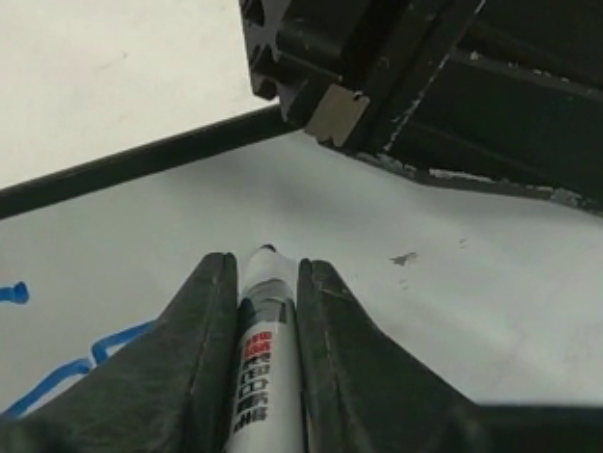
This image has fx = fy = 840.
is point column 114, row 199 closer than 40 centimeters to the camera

yes

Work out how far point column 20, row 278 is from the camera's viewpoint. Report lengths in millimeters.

194 millimeters

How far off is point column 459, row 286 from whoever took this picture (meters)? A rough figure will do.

0.19 meters

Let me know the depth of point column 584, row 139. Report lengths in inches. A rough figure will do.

6 inches

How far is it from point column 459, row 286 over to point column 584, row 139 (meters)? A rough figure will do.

0.05 meters

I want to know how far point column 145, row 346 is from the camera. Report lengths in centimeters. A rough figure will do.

10 centimeters

